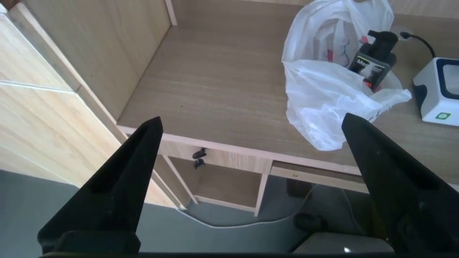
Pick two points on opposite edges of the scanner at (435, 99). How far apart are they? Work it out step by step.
Real size ≈ 12.5 cm
Edge pixels: (435, 57), (435, 122)
Size in pixels = 122 - 57 = 65 px
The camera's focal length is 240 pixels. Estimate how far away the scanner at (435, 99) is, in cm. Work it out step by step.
Depth = focal length * real size / size in pixels = 240 * 12.5 / 65 = 46.2 cm
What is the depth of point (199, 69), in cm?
54.5
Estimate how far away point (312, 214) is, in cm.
106.2
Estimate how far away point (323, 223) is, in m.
1.038
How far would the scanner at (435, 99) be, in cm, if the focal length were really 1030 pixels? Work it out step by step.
Depth = focal length * real size / size in pixels = 1030 * 12.5 / 65 = 198.1 cm
